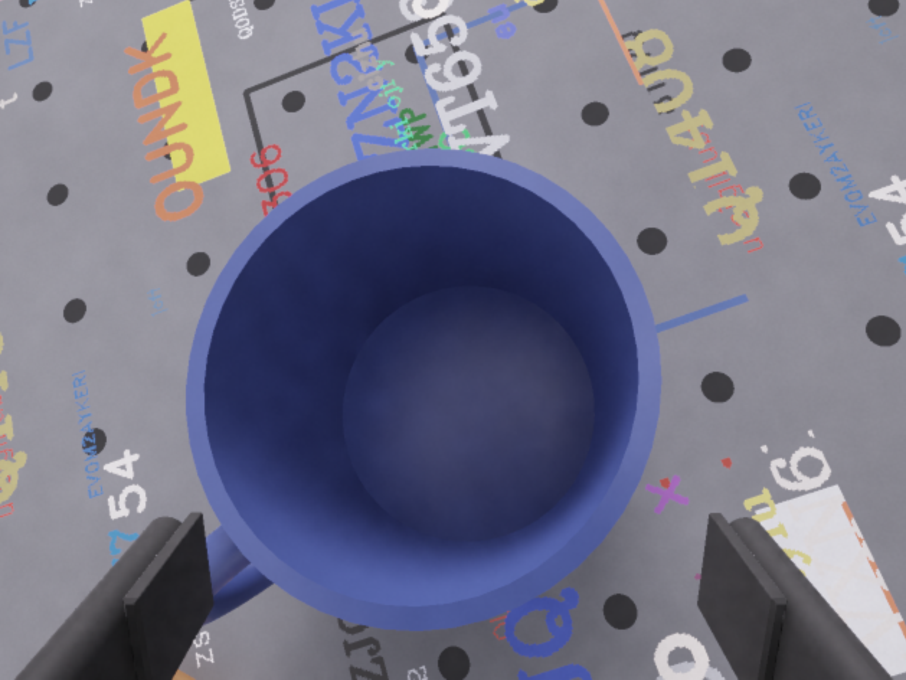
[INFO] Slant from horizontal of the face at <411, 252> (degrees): 87
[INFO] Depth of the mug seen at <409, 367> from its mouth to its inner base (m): 0.069
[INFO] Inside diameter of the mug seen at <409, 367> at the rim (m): 0.082
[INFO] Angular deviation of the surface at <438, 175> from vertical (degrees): 1
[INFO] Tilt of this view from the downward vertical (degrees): 16
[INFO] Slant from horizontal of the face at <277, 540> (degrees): 89
